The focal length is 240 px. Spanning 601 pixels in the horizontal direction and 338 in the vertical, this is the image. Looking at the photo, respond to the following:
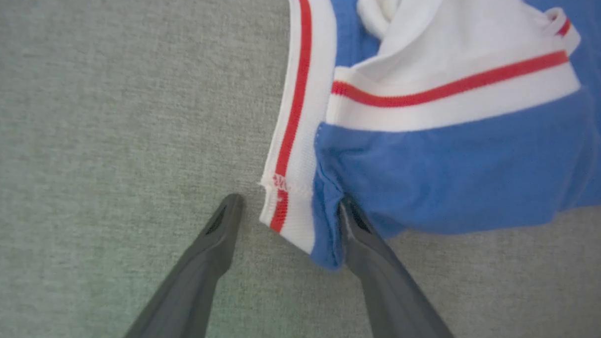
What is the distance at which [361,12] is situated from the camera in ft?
0.339

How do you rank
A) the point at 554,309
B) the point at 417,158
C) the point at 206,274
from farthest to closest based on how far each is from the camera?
1. the point at 554,309
2. the point at 417,158
3. the point at 206,274

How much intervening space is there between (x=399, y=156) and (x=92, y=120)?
4.63 inches

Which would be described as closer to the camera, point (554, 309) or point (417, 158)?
point (417, 158)

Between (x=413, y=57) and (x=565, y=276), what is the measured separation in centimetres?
14.8

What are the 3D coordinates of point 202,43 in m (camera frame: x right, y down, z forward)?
(-0.041, -0.052, 0.103)

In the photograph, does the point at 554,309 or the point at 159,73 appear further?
the point at 554,309

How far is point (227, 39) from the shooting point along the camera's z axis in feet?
0.345

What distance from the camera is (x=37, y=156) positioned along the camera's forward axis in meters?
0.086

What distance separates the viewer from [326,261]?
0.093 metres

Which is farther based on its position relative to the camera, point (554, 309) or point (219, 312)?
point (554, 309)

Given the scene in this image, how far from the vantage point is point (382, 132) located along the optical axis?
96mm

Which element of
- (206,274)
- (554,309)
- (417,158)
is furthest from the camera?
(554,309)

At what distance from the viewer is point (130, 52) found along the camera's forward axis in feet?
0.320

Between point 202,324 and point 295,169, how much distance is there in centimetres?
6.1

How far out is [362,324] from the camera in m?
0.102

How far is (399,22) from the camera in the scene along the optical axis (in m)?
0.096

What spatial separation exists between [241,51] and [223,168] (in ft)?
0.165

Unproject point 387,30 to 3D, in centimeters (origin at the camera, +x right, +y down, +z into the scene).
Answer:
(3.4, -5.5, 9.9)

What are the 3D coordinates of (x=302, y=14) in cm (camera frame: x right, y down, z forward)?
(0.1, -6.5, 10.6)

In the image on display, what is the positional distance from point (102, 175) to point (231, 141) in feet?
0.162

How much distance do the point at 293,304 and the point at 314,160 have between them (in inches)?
2.39

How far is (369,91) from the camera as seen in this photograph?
0.095m
